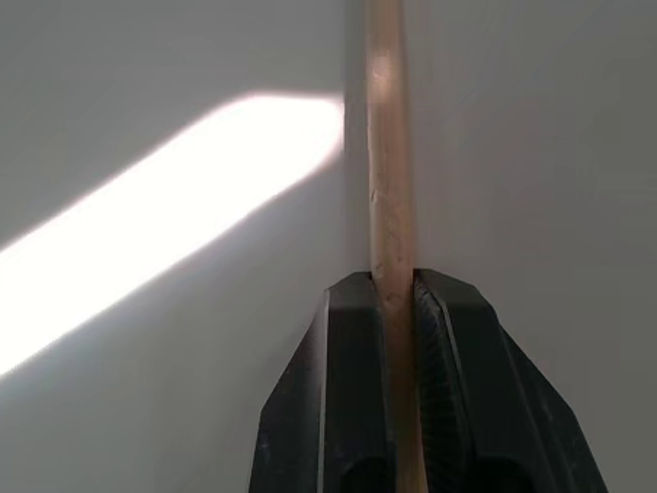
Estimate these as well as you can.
Q1. What depth does the camera see point 140,271 at?
A1. Roughly 10.8 centimeters from the viewpoint.

Q2. What distance is point 554,422 from the camera at?
A2. The depth is 6.6 centimeters.

Q3. Is the gap between the camera and point 496,73 smaller than 20 centimeters? (yes/no)
A3. Yes.

Q4. How far off is point 496,73 from point 397,262?
A4. About 4.0 centimeters apart.

Q5. Distance of point 239,370 relative to point 140,271?
A5. approx 2.7 centimeters

Q6. In this picture, how far from the camera is point 397,262?
A6. It's 9.8 centimeters away.

